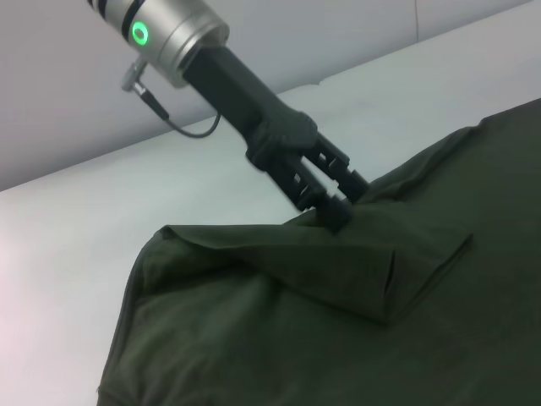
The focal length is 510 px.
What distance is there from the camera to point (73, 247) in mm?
571

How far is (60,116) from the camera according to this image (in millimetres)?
776

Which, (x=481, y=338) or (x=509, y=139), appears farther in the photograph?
(x=509, y=139)

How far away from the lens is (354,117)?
2.336 feet

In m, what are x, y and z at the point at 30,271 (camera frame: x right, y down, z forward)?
(-0.258, 0.071, 0.545)

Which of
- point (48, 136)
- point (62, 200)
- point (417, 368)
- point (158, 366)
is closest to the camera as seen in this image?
point (417, 368)

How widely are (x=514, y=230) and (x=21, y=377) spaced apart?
0.42 metres

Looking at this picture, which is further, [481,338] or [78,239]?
[78,239]

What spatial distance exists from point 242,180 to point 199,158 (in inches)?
4.43

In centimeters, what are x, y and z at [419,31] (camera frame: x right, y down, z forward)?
(26.4, -31.7, 94.6)

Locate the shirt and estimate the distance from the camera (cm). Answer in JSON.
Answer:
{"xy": [279, 338], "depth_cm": 37.7}

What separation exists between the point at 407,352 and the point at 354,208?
177 mm

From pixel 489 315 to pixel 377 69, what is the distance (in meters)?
0.59

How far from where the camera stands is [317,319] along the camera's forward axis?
15.18 inches

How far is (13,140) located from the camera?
2.520 ft

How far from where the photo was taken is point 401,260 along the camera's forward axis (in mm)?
422

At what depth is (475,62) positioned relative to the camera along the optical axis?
79.2cm

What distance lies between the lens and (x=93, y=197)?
0.67 meters
